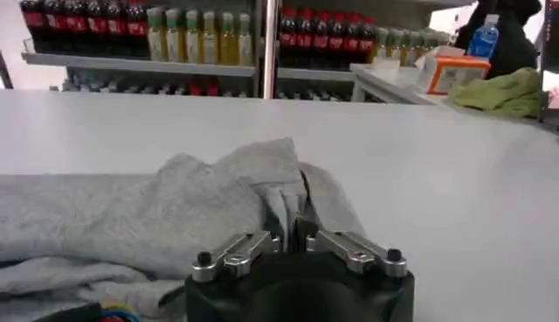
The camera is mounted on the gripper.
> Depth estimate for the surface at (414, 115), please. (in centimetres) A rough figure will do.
~55 cm
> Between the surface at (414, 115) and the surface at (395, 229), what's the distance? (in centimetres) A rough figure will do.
~37 cm
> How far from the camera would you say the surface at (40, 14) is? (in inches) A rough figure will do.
~42 in
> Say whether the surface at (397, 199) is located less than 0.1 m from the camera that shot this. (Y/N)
N
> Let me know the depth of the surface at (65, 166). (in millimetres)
~285 mm
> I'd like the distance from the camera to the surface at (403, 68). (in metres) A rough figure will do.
~1.16 m
